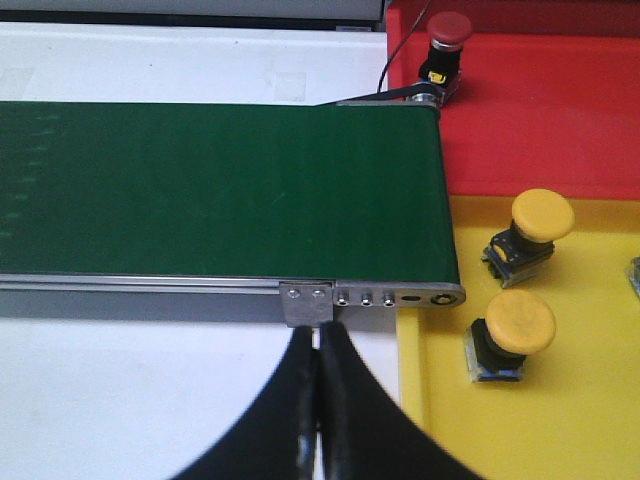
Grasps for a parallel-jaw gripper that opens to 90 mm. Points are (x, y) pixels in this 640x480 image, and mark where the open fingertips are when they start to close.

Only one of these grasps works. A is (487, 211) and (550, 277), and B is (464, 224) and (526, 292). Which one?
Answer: A

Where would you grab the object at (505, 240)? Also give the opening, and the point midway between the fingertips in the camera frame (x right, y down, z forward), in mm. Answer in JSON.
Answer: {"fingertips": [[487, 215], [571, 260]], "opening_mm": 60, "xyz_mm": [144, 6, 338]}

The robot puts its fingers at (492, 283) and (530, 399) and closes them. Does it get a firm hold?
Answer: Yes

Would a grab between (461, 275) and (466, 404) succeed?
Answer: No

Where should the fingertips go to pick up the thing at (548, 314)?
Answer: [[465, 306], [550, 373]]

